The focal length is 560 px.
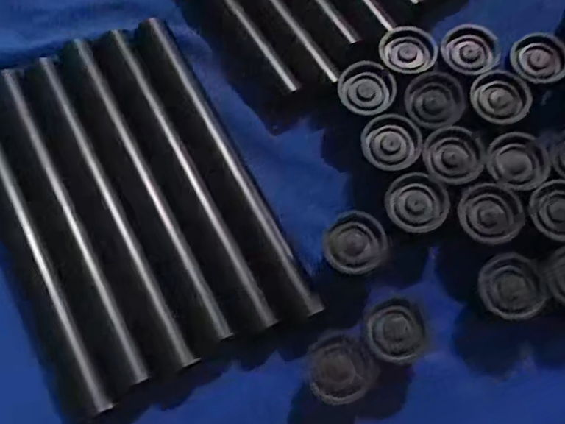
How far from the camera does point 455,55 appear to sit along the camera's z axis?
341 mm

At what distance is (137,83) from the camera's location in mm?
362

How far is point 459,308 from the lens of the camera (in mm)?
311

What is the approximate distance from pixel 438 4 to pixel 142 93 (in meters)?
0.202

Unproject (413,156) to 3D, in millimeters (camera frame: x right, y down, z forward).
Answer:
(76, -32, 323)

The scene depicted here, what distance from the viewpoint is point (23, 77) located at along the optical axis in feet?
1.201

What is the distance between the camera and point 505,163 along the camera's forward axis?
0.320m

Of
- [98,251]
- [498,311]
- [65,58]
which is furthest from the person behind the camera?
[65,58]

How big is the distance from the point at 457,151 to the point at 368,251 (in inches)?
3.13

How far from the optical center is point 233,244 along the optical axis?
1.074 ft

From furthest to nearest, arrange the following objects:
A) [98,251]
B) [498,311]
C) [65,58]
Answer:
[65,58] → [98,251] → [498,311]

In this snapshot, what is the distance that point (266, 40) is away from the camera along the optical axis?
1.212 feet

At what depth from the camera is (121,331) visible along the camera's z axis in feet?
1.034

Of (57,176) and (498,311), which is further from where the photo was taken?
(57,176)

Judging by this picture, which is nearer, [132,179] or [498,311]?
[498,311]

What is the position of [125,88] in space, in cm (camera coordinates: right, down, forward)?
(-10.2, -8.0, 36.2)

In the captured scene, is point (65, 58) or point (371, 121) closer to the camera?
point (371, 121)

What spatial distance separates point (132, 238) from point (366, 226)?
0.449 ft

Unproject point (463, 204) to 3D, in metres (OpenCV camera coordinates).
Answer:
(0.101, -0.004, 0.315)

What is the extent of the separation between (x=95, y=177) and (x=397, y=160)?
0.182 m

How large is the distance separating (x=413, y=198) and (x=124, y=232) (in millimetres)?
170

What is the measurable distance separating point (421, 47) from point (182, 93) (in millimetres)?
152

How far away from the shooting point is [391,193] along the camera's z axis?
1.051 ft
